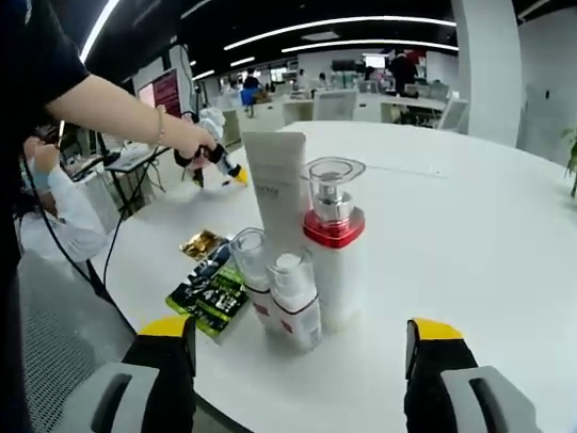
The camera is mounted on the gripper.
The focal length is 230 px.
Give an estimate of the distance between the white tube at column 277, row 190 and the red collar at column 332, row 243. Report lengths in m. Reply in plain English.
The distance is about 0.057 meters.
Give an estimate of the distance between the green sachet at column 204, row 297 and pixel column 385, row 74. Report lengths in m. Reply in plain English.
The distance is about 5.055 meters.
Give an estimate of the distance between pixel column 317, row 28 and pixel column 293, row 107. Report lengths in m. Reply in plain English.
The distance is about 3.225 meters.
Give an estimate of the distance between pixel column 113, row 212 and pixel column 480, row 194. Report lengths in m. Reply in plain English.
The distance is about 2.090 meters.
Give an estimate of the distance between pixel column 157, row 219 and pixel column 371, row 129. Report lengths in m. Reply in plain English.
The distance is about 0.889 meters.
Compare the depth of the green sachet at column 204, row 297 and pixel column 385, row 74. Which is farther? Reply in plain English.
Pixel column 385, row 74 is farther.
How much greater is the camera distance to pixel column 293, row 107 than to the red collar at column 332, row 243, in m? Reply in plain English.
Just about 2.453 meters.
